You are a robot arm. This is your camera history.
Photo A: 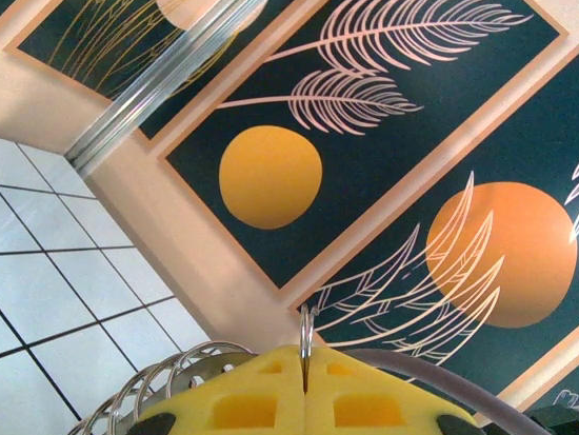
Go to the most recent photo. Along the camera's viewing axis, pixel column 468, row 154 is 66 cm out.
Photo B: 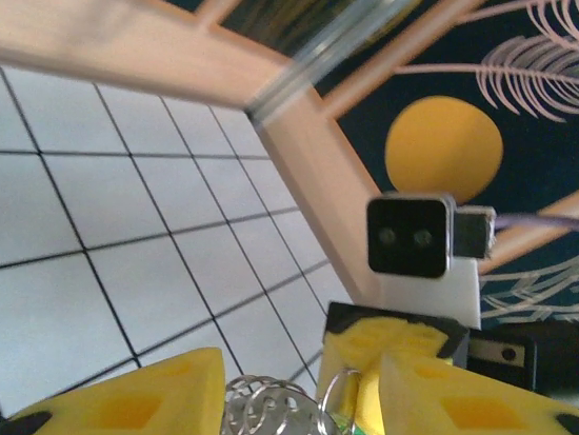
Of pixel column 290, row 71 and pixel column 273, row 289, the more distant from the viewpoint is pixel column 290, row 71.
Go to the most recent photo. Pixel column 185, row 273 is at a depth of 43 cm.
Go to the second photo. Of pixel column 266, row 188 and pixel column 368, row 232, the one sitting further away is pixel column 266, row 188.
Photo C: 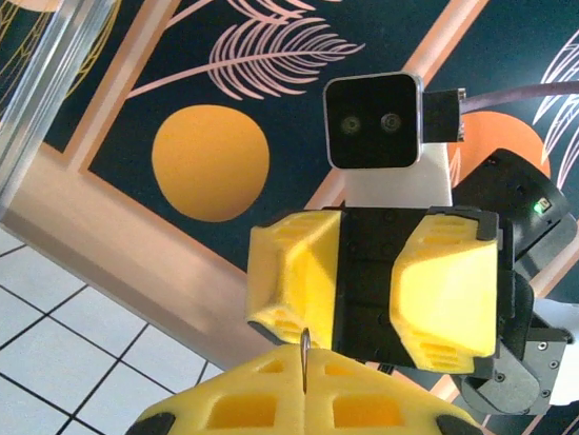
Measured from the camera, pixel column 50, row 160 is 64 cm away.
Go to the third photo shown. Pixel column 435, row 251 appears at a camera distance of 11 cm.
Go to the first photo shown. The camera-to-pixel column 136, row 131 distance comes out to 75 cm.
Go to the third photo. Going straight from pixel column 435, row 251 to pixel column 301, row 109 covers 52 cm.
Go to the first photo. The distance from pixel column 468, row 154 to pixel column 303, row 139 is 27 cm.
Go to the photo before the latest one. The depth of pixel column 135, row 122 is 49 cm.
